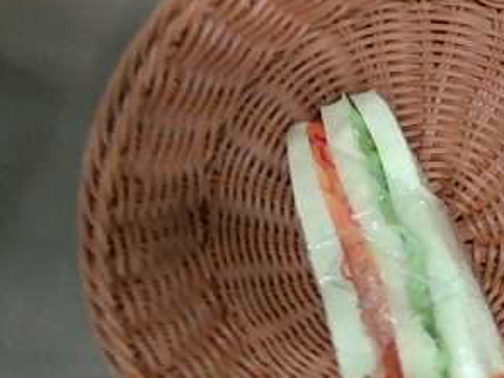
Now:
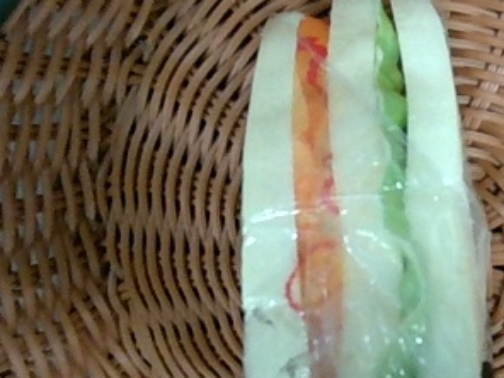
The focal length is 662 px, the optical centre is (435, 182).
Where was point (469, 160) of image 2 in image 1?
[429, 179]
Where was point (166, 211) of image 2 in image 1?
[252, 260]
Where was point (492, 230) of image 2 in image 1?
[456, 219]
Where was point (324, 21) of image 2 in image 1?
[319, 122]
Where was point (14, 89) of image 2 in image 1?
[150, 207]
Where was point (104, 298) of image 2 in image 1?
[227, 326]
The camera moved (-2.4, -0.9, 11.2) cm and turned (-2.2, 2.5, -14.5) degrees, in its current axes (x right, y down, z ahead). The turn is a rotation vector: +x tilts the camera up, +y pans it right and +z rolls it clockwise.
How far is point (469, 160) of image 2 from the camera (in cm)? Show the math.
Same point in image 1: (429, 179)
Lens distortion: small
Without the rotation = (429, 179) rotated by (2.2, -2.5, 14.5) degrees = (405, 149)
Shift in x = 405 - 469 = -64 px
Pixels from centre = 405 - 435 = -30 px
Depth = (focal length * move right - pixels from centre * move ahead) / shift = (662 * (-2.4) - (-30) * 11.2) / (-64) = (-1588.8 - (-336)) / (-64) = -1252.8 / (-64) = 19.6 cm
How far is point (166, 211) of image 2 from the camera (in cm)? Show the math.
Same point in image 1: (252, 260)
Lens distortion: small
Without the rotation = (252, 260) rotated by (2.2, -2.5, 14.5) degrees = (211, 183)
Shift in x = 211 - 166 = 45 px
Pixels from centre = 211 - 435 = -224 px
Depth = (focal length * move right - pixels from centre * move ahead) / shift = (662 * (-2.4) - (-224) * 11.2) / 45 = (-1588.8 - (-2508.8)) / 45 = 920 / 45 = 20.4 cm
